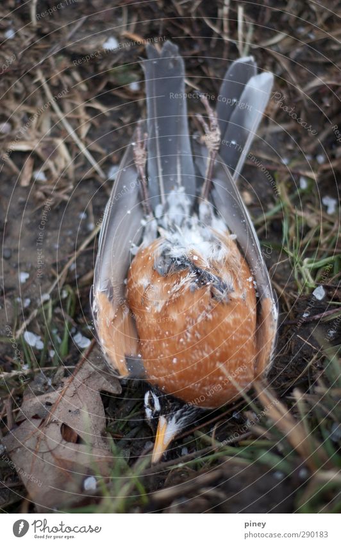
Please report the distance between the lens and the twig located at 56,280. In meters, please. 0.374 m
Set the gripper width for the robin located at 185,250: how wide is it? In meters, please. 0.084 m
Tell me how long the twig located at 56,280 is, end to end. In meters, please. 0.080 m
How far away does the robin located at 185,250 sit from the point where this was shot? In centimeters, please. 34.6 cm
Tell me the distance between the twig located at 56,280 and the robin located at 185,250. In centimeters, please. 8.0 cm
